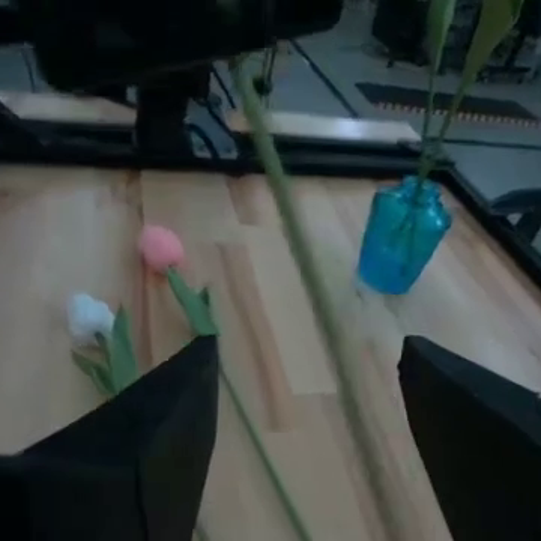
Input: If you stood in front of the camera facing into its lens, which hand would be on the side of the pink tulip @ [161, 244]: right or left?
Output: Right
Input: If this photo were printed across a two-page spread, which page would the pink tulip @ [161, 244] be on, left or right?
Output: Left
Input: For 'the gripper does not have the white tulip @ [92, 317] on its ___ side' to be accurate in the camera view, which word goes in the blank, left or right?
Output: Right
